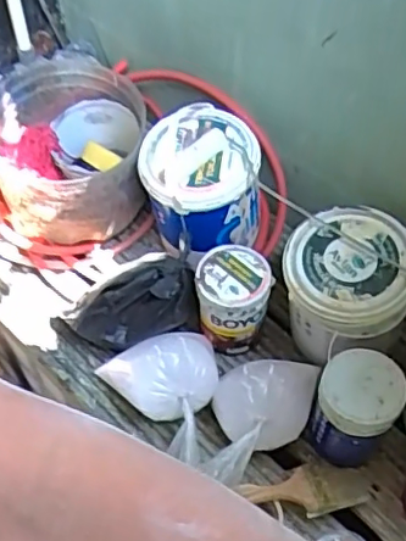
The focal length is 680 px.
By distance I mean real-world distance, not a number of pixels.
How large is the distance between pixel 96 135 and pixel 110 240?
0.18 metres

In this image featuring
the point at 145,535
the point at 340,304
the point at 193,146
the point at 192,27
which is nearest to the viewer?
the point at 145,535

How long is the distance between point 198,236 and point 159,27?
1.254ft

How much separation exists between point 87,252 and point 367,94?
0.51 metres

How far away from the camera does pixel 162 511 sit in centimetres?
24.5

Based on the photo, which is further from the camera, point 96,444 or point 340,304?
point 340,304

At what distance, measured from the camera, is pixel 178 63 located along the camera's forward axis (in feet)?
3.94

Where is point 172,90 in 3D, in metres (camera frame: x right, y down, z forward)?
(-0.052, -0.309, 1.186)

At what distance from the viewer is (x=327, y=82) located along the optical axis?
38.50 inches

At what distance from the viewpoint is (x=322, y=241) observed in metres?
0.95

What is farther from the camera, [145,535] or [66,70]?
[66,70]

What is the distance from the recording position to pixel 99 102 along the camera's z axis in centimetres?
108.9

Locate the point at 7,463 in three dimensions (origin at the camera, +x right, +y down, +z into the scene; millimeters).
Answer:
(-66, 65, 229)

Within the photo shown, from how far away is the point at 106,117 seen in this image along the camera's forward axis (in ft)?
3.67

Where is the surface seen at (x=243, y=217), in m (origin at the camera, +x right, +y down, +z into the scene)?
(0.064, -0.083, 1.074)

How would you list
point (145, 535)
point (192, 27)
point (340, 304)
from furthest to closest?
point (192, 27)
point (340, 304)
point (145, 535)

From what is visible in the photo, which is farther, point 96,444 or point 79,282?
point 79,282

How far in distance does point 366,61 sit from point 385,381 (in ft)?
1.40

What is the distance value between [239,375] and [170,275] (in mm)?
171

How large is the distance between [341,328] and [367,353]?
1.92 inches

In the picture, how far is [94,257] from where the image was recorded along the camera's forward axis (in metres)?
1.15

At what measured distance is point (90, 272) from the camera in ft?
3.74

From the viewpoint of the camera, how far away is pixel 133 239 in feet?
3.93
